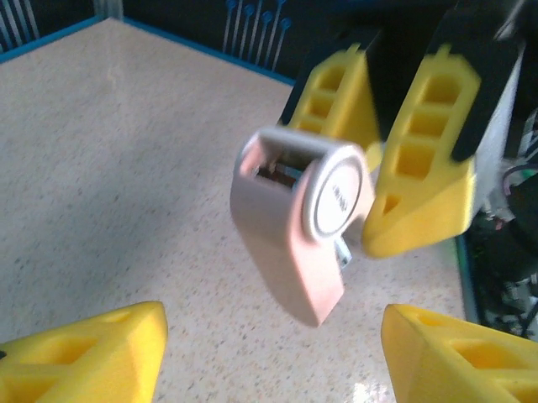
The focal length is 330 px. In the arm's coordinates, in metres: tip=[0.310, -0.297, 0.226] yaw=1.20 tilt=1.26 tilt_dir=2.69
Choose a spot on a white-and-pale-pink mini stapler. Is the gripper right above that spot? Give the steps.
White-and-pale-pink mini stapler: pixel (303, 189)
Going straight down, the gripper lands at: (273, 321)
Gap right in the image ≈ -0.002 m
Gap up in the image ≈ 0.012 m
Image right, in the arm's axes = (cos(yaw), sin(yaw)) = (cos(1.20), sin(1.20)) = (0.362, 0.932)
Image up, in the arm's axes = (-sin(yaw), cos(yaw)) = (-0.932, 0.362)
Move = gap right · image right + gap up · image up = -0.002 · (0.362, 0.932) + 0.012 · (-0.932, 0.362) = (-0.012, 0.002) m
Goal = tip + move = (0.310, -0.297) + (-0.012, 0.002) = (0.298, -0.295) m
Length of the move = √((-0.012)² + 0.002²) = 0.012 m
Lined up (within 0.02 m)? 0.012 < 0.02, so yes
